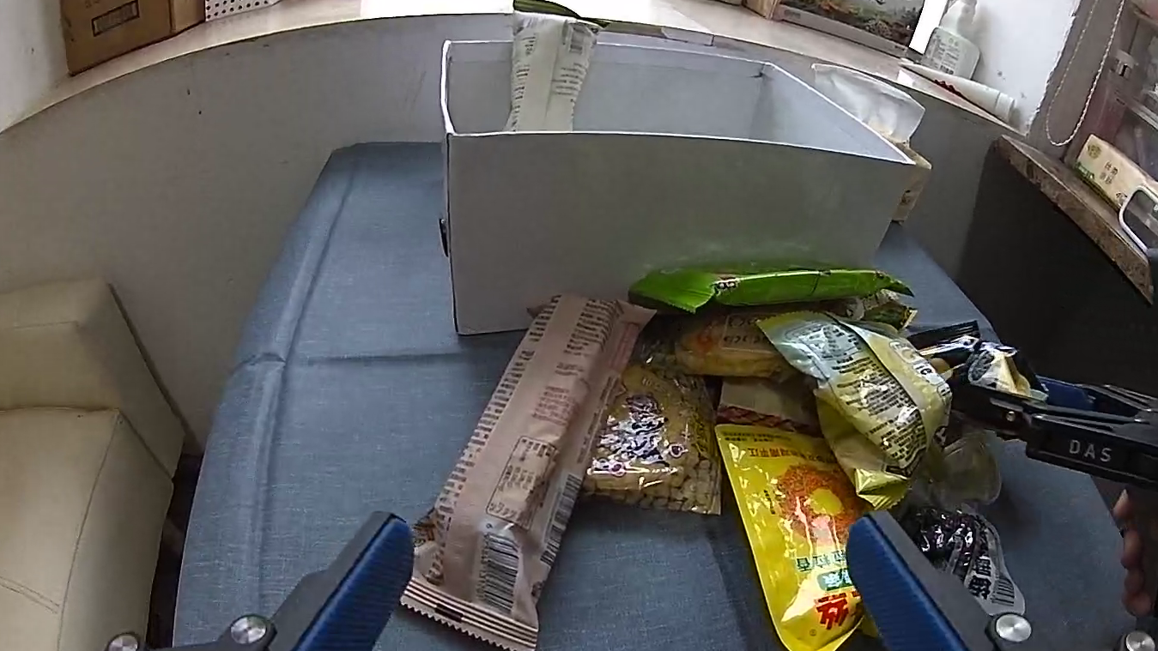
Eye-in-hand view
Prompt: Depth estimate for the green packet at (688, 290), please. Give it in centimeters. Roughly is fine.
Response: Depth: 25cm.

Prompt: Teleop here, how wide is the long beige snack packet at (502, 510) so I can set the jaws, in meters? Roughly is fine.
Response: About 0.05m across.

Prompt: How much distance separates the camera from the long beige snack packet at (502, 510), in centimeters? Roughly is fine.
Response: About 19cm.

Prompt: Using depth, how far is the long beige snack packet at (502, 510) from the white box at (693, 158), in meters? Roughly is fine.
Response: Best guess: 0.18m.

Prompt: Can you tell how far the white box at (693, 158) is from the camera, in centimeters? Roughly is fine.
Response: I'd estimate 25cm.

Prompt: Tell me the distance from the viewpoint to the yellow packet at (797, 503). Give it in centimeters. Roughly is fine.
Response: Close to 22cm.

